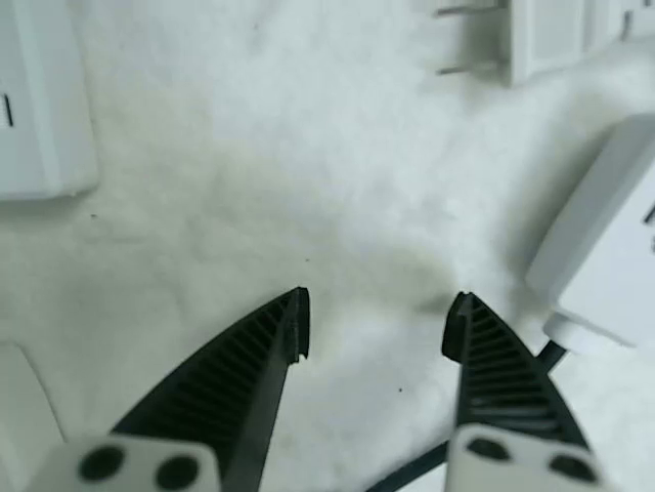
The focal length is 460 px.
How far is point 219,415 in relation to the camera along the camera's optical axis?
88 millimetres

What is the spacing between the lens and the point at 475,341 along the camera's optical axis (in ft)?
0.36

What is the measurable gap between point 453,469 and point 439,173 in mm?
90

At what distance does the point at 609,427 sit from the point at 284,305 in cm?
11.8

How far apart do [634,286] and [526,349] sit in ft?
0.13

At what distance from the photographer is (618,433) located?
0.507 feet

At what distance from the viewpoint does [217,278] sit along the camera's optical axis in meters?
0.15

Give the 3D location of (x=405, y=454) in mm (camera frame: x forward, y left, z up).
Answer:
(164, -30, -75)

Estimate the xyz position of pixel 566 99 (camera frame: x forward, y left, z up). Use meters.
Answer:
(0.134, -0.070, 0.041)

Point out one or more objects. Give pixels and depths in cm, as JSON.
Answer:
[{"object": "white socket", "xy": [604, 257], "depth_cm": 11.9}]

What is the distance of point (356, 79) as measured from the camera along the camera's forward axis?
13.7cm

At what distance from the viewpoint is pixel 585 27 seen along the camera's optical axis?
0.391 ft

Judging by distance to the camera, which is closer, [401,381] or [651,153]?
[651,153]

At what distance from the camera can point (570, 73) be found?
13.2 cm

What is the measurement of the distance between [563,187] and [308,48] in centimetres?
8.6

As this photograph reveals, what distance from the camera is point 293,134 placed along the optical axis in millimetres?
143
